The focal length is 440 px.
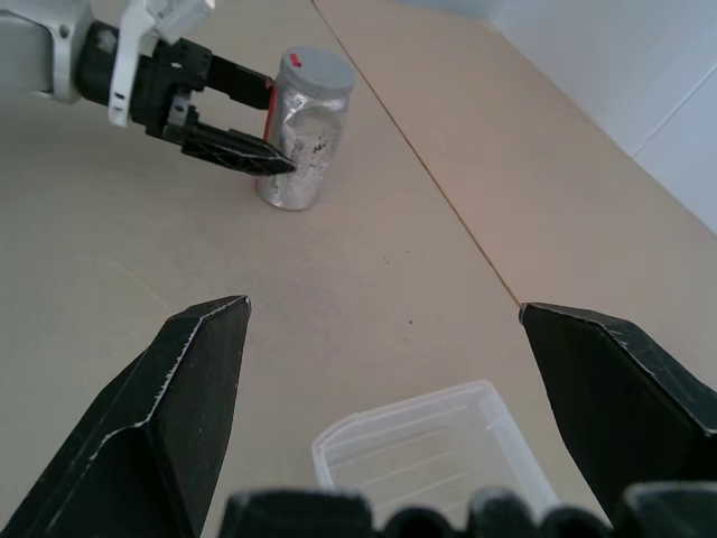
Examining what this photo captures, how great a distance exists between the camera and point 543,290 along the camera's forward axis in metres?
0.392

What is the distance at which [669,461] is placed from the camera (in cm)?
6.1

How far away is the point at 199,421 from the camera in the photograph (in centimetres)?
7.1

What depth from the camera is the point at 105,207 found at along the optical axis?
300mm

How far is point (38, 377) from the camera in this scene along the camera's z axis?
220 millimetres

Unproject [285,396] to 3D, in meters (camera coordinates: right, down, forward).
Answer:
(-0.039, 0.073, 0.253)

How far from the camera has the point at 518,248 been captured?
1.386ft

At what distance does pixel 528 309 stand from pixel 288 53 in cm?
25.0

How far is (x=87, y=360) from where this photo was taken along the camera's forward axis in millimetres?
232

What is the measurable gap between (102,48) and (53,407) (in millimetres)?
196

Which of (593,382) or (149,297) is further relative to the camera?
(149,297)

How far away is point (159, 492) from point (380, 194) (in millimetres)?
364

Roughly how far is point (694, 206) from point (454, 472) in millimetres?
575

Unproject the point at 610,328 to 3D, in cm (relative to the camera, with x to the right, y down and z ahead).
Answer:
(4.3, 1.0, 7.4)

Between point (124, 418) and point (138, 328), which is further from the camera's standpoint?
point (138, 328)

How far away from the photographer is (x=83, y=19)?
0.242m

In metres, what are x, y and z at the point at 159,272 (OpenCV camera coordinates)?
(-0.124, 0.003, 0.281)

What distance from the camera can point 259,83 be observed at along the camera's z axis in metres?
0.317

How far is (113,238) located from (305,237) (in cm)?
13.2

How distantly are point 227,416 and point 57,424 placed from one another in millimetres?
174

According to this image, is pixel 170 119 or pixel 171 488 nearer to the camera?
pixel 171 488

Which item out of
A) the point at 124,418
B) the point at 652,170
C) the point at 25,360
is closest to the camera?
the point at 124,418

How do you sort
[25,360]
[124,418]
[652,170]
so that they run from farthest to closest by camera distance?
[652,170] → [25,360] → [124,418]
